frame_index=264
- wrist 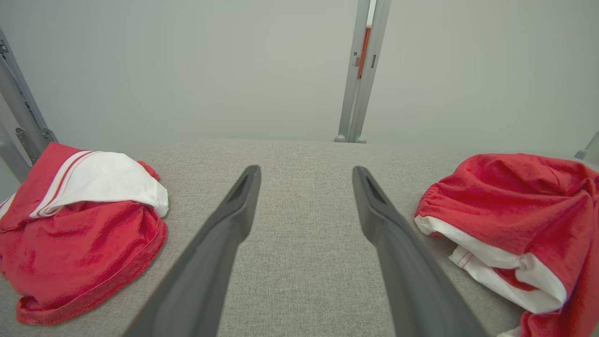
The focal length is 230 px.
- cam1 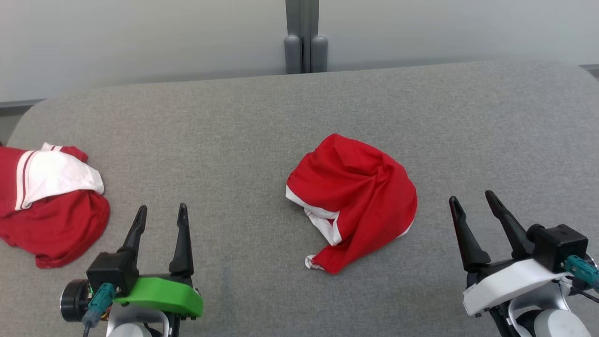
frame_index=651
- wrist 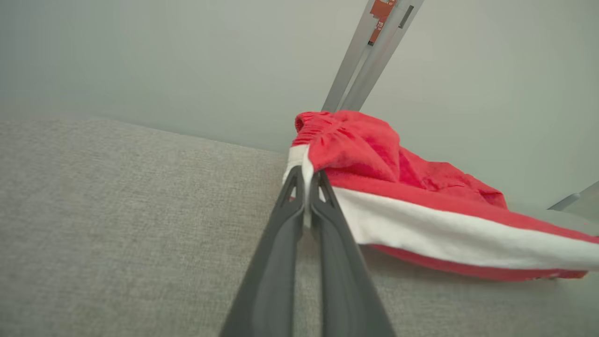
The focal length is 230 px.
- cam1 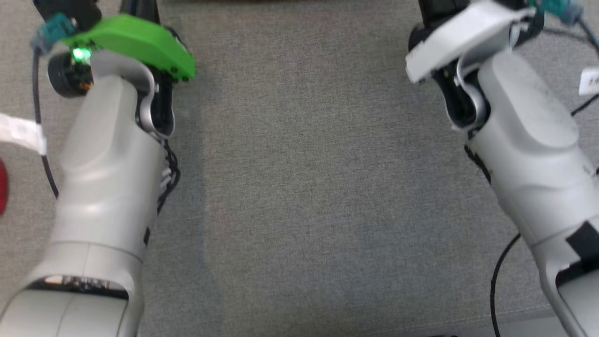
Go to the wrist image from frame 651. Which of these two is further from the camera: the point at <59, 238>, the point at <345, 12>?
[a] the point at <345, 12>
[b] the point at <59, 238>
a

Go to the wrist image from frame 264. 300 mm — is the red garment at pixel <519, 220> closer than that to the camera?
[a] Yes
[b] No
a

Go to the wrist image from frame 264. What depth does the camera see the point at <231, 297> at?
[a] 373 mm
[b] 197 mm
b

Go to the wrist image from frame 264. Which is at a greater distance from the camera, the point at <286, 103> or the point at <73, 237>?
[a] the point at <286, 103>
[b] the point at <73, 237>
a

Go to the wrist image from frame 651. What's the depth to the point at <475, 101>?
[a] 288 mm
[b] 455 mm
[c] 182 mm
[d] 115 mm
b

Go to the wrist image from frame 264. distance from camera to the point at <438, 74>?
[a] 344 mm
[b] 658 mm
b

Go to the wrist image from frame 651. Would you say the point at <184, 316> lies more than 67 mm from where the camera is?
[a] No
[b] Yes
b

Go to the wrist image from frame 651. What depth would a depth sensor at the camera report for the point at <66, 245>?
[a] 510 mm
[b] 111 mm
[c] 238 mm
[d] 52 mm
b

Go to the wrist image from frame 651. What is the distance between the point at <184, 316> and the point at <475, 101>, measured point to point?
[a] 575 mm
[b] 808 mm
a

